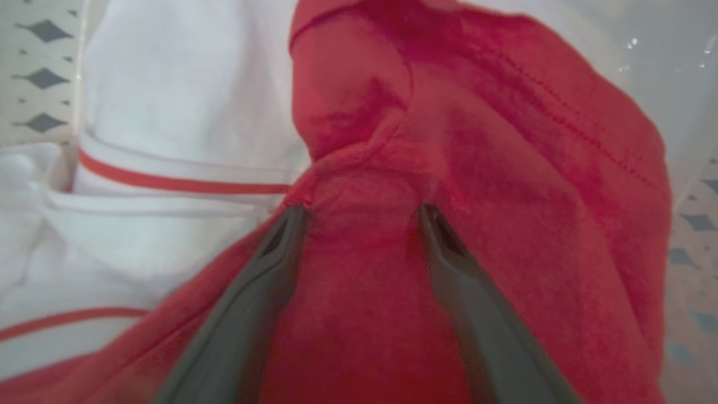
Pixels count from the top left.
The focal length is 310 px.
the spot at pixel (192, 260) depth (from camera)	11.6 cm
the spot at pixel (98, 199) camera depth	10.7 cm
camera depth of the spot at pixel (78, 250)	11.0 cm
